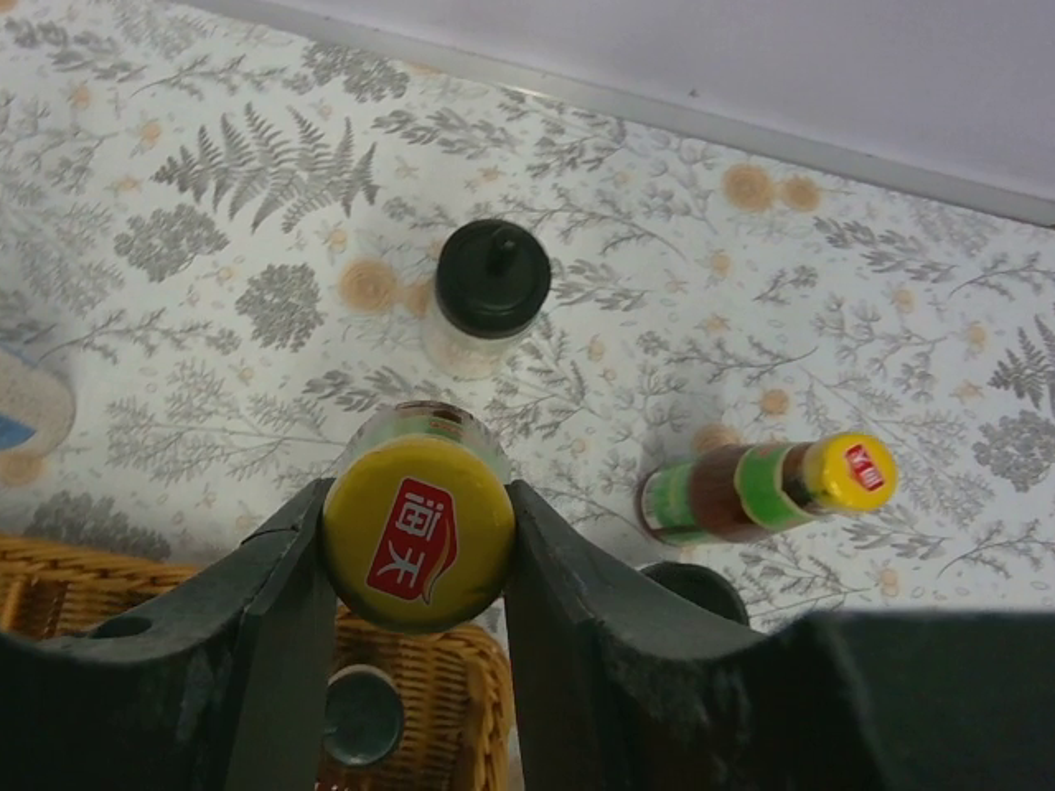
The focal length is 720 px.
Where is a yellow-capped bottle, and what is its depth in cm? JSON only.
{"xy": [419, 511], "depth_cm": 11.6}
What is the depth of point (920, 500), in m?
0.482
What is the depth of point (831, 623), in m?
0.033
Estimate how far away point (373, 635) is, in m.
0.423
